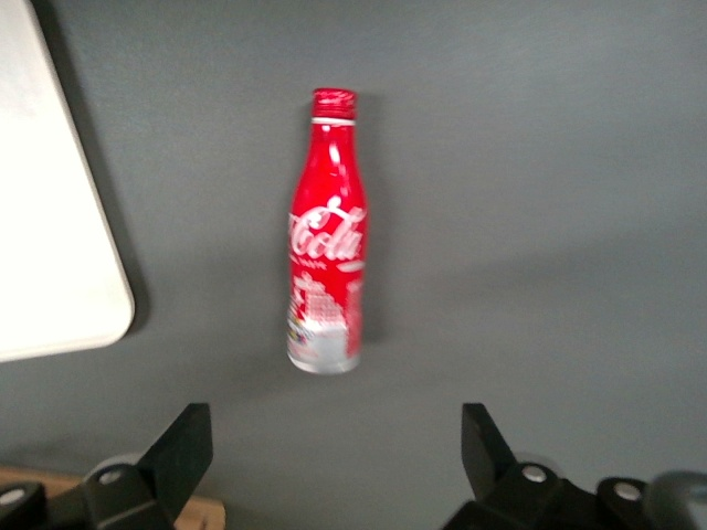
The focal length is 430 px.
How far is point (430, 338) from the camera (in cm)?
33.9
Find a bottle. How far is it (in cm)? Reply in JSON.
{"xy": [329, 212], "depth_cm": 25.7}
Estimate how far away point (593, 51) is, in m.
0.277
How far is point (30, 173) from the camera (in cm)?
29.5
